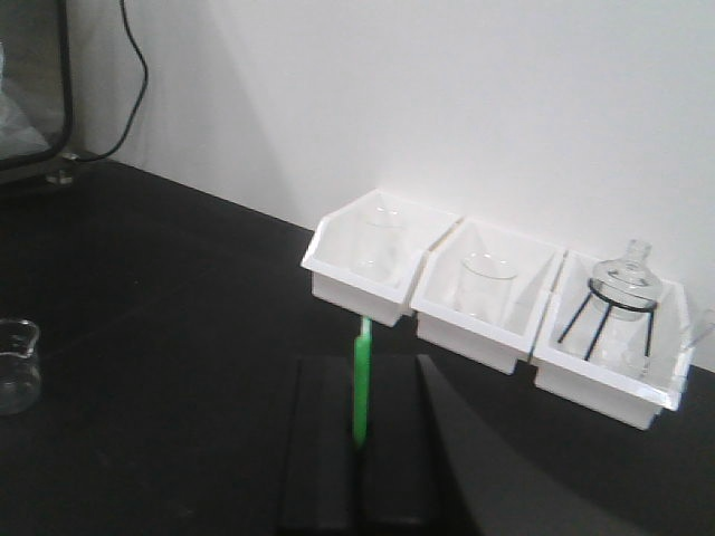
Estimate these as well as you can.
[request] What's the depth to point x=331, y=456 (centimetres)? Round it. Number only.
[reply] 9
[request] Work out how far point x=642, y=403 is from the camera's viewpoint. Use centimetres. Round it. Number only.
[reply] 62
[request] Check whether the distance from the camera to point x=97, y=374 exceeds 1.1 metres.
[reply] No
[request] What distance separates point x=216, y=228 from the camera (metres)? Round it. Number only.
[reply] 0.95
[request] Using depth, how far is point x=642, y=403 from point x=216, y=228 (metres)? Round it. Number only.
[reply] 0.68
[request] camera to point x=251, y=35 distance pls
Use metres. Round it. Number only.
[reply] 0.94
